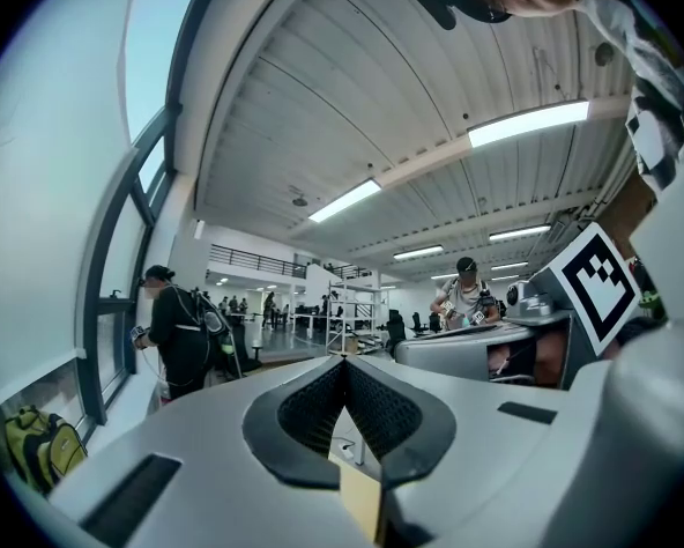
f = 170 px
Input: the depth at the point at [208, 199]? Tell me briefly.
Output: The range from the camera to the point at [208, 199] is 2425mm.
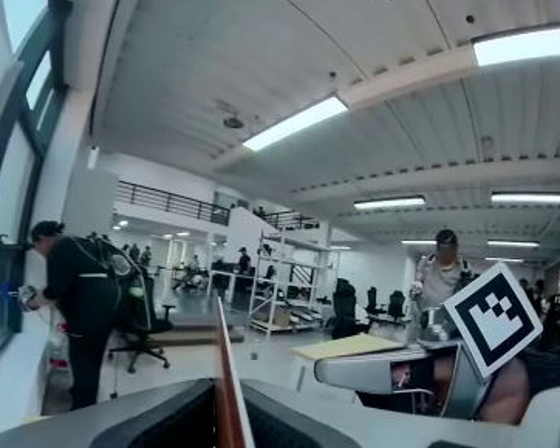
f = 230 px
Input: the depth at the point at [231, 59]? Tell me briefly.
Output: The range from the camera to the point at [231, 59] is 1835mm.
